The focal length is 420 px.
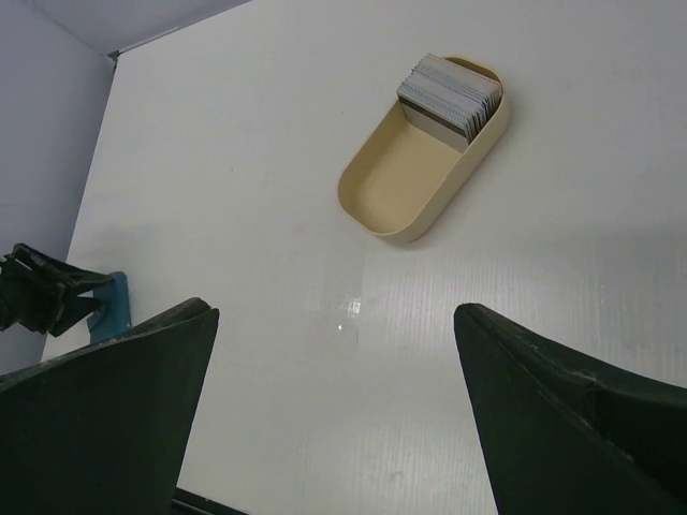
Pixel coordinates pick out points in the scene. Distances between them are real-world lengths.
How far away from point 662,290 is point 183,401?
0.349 m

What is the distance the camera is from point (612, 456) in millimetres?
64

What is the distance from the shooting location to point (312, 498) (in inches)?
16.01

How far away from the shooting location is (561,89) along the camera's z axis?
0.388 meters

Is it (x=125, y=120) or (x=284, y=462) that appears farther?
(x=125, y=120)

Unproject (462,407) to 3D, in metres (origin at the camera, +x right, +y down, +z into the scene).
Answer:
(0.105, 0.132, 0.363)

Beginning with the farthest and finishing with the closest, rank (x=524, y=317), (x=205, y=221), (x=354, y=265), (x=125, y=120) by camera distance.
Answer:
(x=125, y=120) → (x=205, y=221) → (x=354, y=265) → (x=524, y=317)

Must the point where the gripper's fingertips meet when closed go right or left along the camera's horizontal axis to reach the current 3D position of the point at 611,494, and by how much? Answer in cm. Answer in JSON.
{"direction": "right", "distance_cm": 4.6}

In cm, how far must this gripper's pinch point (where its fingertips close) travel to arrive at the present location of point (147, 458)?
7.3

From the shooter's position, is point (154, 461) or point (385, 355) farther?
point (385, 355)

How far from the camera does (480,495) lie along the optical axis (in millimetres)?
339

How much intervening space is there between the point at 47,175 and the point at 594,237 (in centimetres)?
87.0

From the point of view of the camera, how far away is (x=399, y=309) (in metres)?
0.412

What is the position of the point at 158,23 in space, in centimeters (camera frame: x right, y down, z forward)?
(-32.7, -41.5, 74.8)

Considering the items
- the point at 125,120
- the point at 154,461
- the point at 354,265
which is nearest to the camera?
the point at 154,461

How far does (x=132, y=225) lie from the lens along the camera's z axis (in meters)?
0.658

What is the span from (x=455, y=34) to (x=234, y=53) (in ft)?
1.144

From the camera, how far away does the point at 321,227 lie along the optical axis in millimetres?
481

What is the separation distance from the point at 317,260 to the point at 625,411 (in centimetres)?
41.8

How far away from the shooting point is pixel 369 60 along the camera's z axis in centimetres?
50.7

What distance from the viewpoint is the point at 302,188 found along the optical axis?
0.509 metres

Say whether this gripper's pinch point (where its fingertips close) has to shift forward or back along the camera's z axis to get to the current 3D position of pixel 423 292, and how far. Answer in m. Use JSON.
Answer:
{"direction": "forward", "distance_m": 0.255}

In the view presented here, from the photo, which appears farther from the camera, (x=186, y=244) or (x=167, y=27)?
(x=167, y=27)

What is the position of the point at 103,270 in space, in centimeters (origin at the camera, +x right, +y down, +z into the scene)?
(-37.9, 2.6, 66.8)

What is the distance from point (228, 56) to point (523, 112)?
460mm

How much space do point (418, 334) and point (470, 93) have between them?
222 mm

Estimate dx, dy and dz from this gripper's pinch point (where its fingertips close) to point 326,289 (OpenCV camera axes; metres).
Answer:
(-0.013, 0.019, 0.309)
